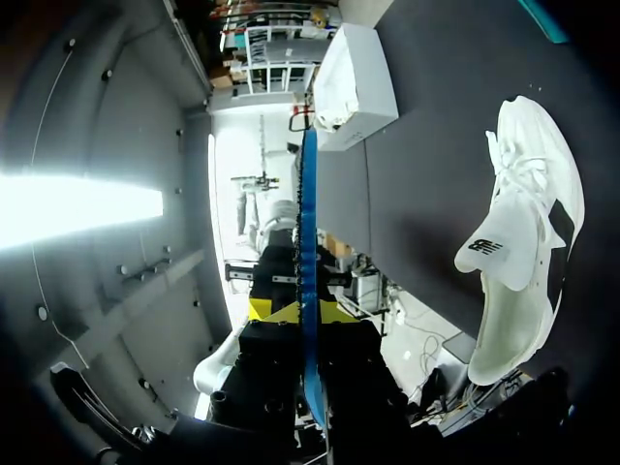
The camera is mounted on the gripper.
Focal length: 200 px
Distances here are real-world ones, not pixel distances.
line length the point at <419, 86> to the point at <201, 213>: 5.0 metres
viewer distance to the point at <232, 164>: 4.5 metres
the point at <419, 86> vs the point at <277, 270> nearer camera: The point at <277, 270>
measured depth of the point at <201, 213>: 4.4 metres
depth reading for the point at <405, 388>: 1.5 metres
